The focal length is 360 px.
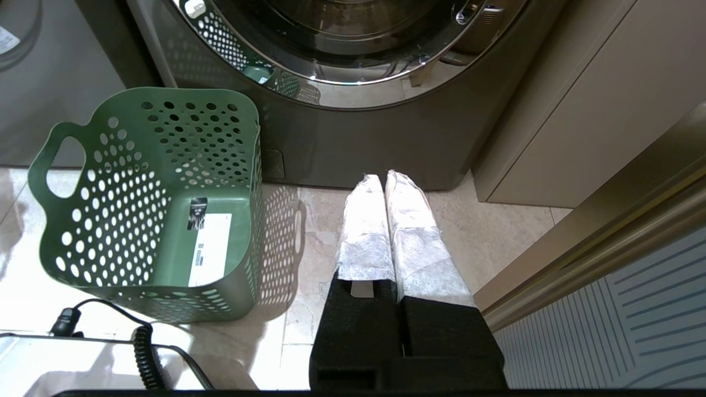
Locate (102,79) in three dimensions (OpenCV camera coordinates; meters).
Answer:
(-0.474, -0.226, 0.666)

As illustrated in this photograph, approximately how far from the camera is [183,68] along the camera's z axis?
2.070 feet

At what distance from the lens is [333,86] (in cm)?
61.8

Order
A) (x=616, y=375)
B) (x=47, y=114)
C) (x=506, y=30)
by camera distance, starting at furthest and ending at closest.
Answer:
(x=47, y=114) > (x=506, y=30) > (x=616, y=375)

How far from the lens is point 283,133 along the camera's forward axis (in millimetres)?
748

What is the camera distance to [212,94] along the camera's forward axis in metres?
0.653

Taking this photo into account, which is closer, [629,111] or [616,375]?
[616,375]

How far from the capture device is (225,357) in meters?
0.693

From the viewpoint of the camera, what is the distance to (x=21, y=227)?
79.9cm

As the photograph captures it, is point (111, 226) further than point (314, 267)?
No

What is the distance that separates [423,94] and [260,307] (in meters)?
0.536

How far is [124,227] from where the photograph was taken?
2.159ft

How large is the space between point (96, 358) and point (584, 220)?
83.5 cm

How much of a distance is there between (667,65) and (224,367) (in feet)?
3.044

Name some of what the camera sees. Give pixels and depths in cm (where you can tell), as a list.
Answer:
- black coiled cable (138, 353)
- ribbed panel (634, 309): 30.1 cm
- basket (127, 209): 67.3 cm

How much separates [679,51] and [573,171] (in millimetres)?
310

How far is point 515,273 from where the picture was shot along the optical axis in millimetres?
558

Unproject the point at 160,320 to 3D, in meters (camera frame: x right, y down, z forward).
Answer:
(-0.376, 0.233, 0.687)
